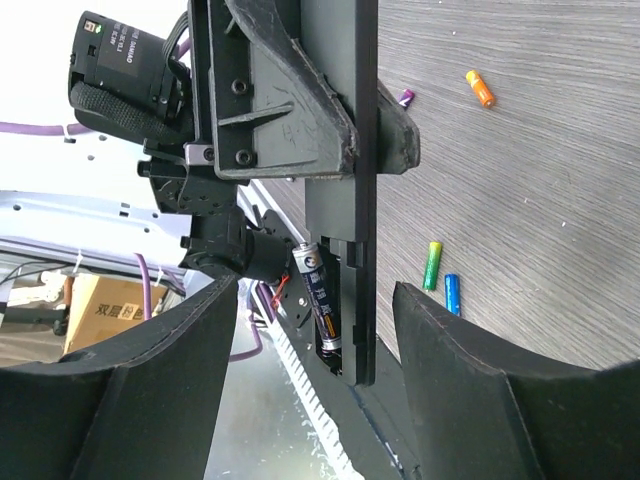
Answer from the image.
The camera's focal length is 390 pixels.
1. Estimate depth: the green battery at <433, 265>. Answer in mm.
The green battery at <433, 265> sits about 340 mm away.
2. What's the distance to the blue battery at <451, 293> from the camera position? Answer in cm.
Around 31.8 cm.
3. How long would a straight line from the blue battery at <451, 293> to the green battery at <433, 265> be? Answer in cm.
That's roughly 3.2 cm.
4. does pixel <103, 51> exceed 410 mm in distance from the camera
No
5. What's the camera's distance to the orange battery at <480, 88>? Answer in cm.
Close to 34.3 cm.
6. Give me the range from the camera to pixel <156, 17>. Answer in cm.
57.5 cm from the camera.
